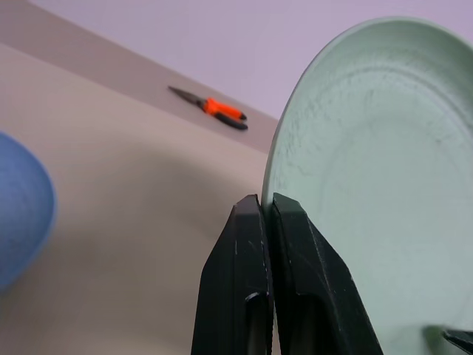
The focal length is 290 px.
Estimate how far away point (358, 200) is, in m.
0.134
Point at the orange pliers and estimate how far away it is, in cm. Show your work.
Location: (225, 114)
Opposite edges: (171, 86), (244, 123)
Apparent span = sqrt((244 - 171)**2 + (123 - 86)**2) = 82 px
Real span ~ 15.4 cm
Depth = focal length * real span / apparent span = 290 * 15.4 / 82 = 54.5 cm
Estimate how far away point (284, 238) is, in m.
0.073
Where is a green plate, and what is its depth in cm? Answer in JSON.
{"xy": [372, 149], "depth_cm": 14.3}
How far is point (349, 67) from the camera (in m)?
0.137
